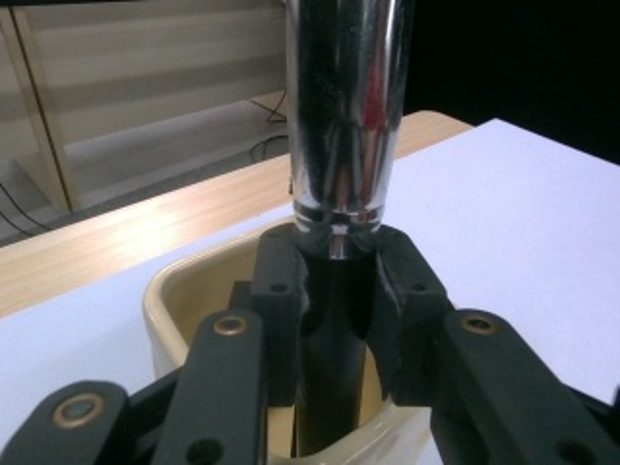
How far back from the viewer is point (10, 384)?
8.13 inches

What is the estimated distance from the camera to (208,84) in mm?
1515

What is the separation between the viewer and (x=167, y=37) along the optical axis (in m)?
1.312

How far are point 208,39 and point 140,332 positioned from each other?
1.403 m

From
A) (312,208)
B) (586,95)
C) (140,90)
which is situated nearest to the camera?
(312,208)

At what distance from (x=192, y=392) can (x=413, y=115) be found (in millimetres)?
605

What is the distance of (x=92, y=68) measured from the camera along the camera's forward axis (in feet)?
3.911

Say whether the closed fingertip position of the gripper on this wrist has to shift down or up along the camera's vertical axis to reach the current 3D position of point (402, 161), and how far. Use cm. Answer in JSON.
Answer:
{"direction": "up", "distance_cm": 8.2}

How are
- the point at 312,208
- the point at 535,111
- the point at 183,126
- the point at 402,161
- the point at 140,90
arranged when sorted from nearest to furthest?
the point at 312,208, the point at 402,161, the point at 535,111, the point at 140,90, the point at 183,126

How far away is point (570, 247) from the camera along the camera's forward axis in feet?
1.168

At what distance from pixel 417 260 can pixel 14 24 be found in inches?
51.40

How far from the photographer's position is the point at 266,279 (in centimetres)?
8.1

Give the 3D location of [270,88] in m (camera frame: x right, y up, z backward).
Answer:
(-0.168, 0.602, -1.747)

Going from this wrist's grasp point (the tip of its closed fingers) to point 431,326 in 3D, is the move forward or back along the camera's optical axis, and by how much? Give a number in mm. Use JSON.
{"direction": "back", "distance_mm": 36}

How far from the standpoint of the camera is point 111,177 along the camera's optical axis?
1475mm

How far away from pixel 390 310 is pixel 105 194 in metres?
1.570

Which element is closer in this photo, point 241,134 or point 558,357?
point 558,357

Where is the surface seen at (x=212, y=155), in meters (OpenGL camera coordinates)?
(-0.414, 0.322, -1.753)

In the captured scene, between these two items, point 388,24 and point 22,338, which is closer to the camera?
point 388,24

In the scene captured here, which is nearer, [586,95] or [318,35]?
[318,35]

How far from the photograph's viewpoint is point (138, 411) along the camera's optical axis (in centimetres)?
6.2

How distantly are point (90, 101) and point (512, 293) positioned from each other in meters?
1.310

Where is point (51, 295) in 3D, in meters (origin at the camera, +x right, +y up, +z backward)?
(-0.180, -0.044, -0.283)

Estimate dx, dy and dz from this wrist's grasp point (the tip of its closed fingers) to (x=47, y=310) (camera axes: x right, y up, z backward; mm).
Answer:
(-163, -40, -131)

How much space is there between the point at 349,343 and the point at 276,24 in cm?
171.1

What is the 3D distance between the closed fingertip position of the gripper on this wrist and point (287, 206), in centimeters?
24.8

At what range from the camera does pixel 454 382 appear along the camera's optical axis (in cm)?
6.7
